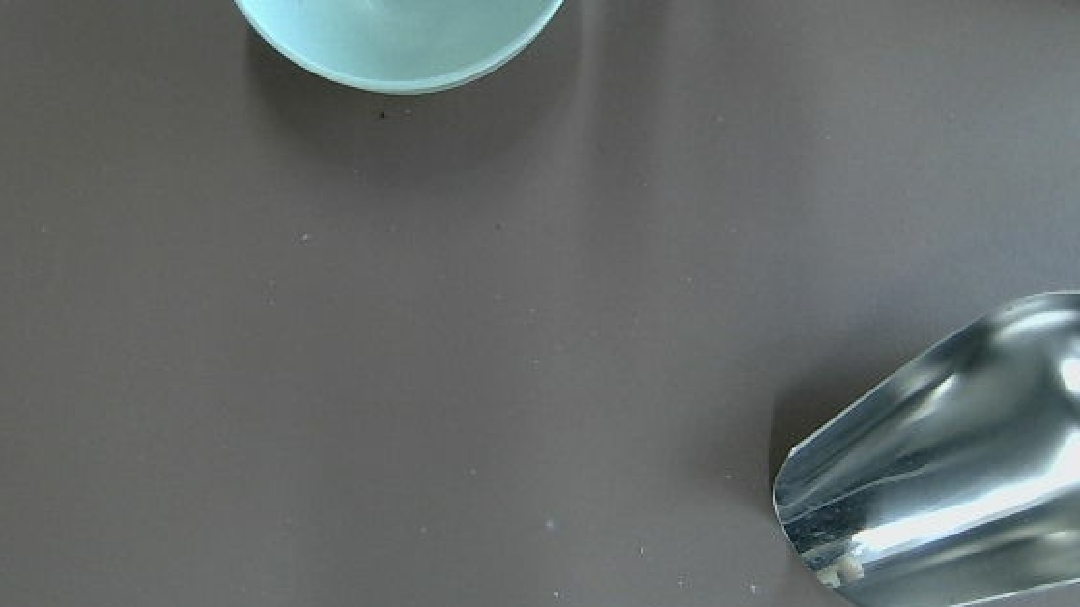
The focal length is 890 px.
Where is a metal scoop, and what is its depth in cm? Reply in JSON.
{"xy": [970, 462], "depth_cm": 32.6}
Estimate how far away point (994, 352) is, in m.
0.326
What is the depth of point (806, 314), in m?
0.349
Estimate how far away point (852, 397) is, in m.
0.347
